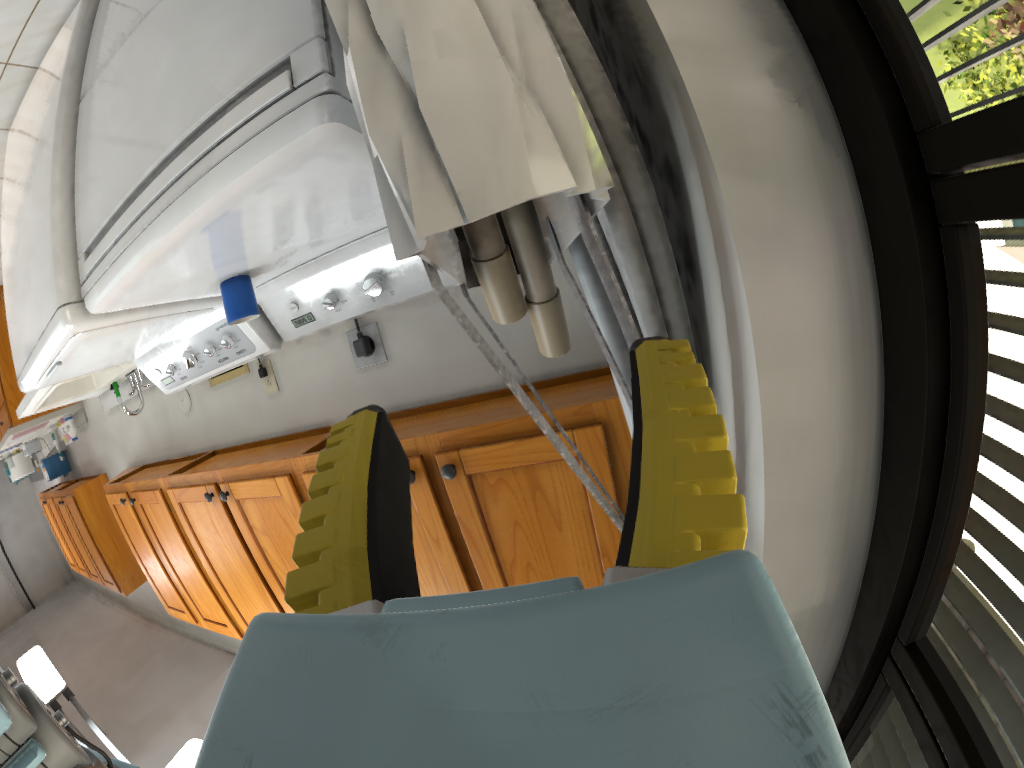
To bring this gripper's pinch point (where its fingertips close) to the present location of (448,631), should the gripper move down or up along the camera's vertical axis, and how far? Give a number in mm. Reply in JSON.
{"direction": "down", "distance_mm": 21}

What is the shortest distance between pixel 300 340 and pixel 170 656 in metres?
2.830

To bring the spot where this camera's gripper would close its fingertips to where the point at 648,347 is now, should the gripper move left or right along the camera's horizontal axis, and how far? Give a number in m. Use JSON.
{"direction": "right", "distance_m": 0.042}

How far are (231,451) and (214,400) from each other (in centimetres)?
21.1

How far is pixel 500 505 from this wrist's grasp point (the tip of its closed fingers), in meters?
0.736

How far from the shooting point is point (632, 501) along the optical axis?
0.074 metres

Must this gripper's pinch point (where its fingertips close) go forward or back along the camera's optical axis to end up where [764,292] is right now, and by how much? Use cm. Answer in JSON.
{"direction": "forward", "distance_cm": 3.8}

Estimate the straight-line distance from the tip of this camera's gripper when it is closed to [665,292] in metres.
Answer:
0.171

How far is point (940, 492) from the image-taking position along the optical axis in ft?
0.439

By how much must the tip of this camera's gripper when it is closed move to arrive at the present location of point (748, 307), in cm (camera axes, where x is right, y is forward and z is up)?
(11.8, 4.2, 4.8)

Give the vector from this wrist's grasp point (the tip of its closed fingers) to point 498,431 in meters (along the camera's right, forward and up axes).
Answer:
(-0.026, 0.666, -0.082)

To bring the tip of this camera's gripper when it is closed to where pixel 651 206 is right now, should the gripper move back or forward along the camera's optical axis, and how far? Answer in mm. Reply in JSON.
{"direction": "forward", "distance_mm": 88}

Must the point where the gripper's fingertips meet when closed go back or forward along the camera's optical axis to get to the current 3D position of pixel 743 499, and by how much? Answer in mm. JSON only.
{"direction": "back", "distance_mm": 77}

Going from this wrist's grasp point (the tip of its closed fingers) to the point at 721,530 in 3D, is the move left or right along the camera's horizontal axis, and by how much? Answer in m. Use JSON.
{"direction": "right", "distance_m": 0.034}

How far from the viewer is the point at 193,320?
90.3 centimetres

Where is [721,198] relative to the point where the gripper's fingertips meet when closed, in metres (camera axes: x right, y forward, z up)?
(0.104, 0.034, 0.101)

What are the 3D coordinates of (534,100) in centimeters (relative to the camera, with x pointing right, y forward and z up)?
(0.8, 12.5, 10.1)

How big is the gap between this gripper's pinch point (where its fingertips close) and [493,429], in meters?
0.673

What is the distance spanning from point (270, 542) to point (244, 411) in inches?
21.36

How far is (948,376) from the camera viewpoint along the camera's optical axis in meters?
0.126
